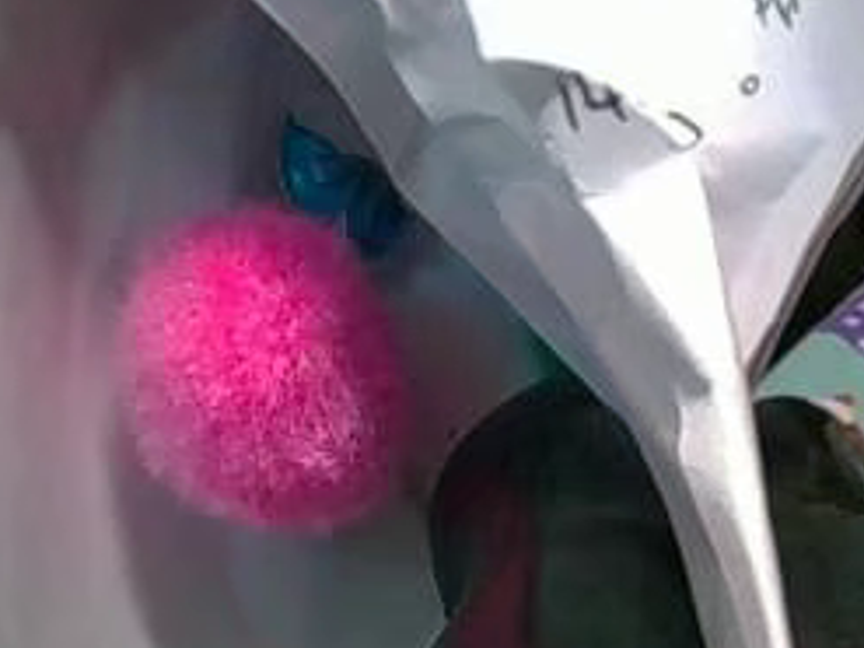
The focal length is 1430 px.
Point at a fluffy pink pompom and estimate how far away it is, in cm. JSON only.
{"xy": [264, 362], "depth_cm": 9.7}
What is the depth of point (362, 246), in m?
0.104
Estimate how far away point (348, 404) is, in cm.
10.0
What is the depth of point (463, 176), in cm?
7.9
